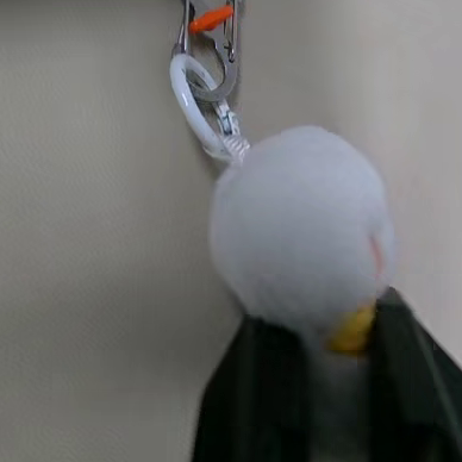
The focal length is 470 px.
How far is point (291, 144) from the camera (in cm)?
7.8
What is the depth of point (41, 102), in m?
0.093
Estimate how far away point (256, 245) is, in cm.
7.3
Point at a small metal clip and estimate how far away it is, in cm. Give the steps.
Position in the image: (213, 41)
Edge pixels: (179, 33), (237, 37)
Size in the image = √((237 - 179)² + (37 - 33)²) = 58 px
Actual size ≈ 1.3 cm
Depth = focal length × actual size / size in the image = 470 × 1.3 / 58 = 10.5 cm
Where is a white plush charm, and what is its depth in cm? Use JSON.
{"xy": [300, 224], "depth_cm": 7.2}
